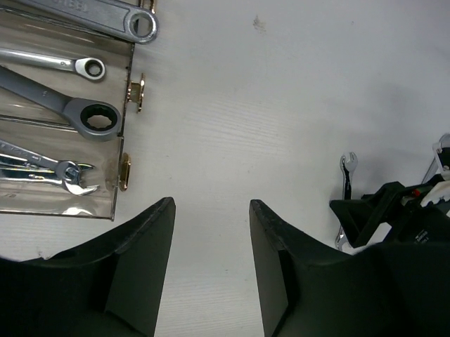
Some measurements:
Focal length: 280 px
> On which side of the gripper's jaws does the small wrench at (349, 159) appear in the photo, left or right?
Right.
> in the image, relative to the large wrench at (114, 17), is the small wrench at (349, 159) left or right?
Right.
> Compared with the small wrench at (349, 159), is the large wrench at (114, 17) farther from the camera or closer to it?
Closer.
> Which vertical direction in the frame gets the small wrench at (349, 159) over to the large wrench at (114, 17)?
Up.
